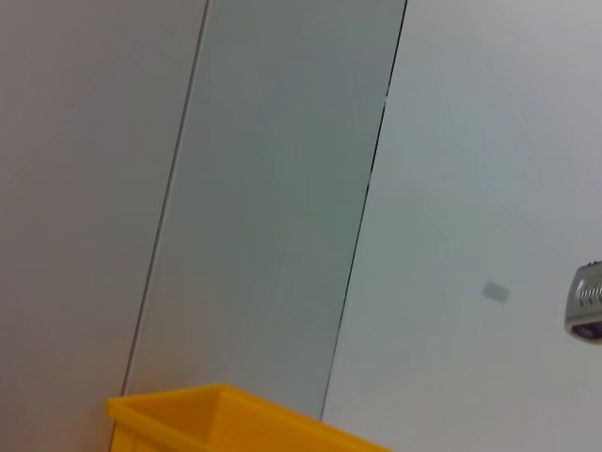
### Looking at this photo, what's the depth of the spot at pixel column 578, row 114, in m? Tell me briefly.
0.721 m from the camera.

### Compared to the spot at pixel column 260, row 369, how much farther from the lens is the spot at pixel column 358, row 246, in m? Tell me briefly.
Looks like 0.174 m.

### Which is nearer in depth, the spot at pixel column 271, row 137 or the spot at pixel column 519, row 344? Tell me briefly.
The spot at pixel column 271, row 137.

### Need depth of the spot at pixel column 311, row 109 from the camera. [m] Answer in a sentence.
I'd say 0.659 m.

### Depth to the spot at pixel column 322, row 77, please. [m] Tell me briefly.
Close to 0.670 m.

### Kindly provide the distance between the spot at pixel column 271, row 137 and the spot at pixel column 322, row 77. [m] Tell me briefly.
Somewhere around 0.123 m.

